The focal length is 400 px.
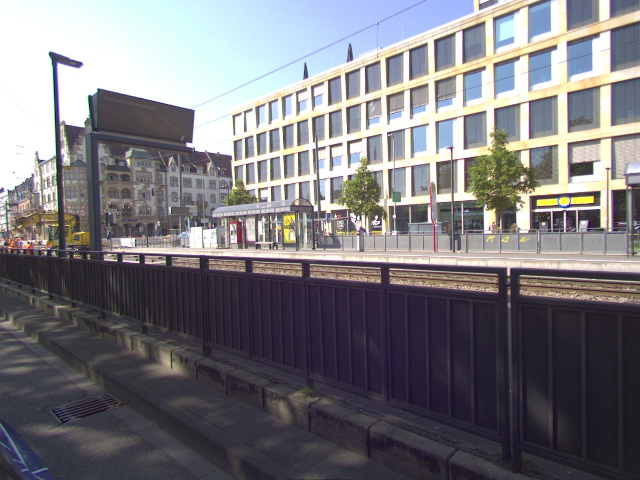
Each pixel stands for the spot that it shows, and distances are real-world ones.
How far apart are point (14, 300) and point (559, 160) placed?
33.9m

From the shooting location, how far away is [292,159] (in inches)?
2018

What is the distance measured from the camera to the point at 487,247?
16.7 metres

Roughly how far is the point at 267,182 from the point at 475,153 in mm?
28724

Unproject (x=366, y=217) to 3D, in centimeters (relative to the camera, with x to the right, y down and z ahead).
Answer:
(417, -199, 3557)

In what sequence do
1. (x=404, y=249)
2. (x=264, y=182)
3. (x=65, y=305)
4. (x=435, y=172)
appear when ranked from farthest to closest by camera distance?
(x=264, y=182), (x=435, y=172), (x=404, y=249), (x=65, y=305)

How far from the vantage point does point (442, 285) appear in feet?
36.2

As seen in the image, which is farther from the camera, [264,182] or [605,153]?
[264,182]

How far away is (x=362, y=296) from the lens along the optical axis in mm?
6556

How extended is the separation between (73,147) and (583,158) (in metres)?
86.4

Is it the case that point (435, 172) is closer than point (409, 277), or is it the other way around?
point (409, 277)

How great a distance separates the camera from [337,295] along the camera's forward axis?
22.0 feet

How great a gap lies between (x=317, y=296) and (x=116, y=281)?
306 cm

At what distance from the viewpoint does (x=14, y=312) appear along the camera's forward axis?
25.6 ft

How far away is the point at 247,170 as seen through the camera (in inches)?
2306

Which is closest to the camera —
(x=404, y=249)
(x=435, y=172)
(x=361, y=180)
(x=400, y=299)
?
(x=400, y=299)

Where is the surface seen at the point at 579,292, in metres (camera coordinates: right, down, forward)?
(5.78, 1.14, 8.84)

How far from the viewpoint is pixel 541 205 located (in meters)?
31.6

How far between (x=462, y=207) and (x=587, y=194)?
31.3ft

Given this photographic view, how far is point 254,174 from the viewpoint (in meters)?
56.4

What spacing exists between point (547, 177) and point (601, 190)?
12.5ft

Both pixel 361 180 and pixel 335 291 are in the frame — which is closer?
pixel 335 291

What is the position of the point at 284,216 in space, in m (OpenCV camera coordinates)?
(-2.27, -1.46, 25.38)
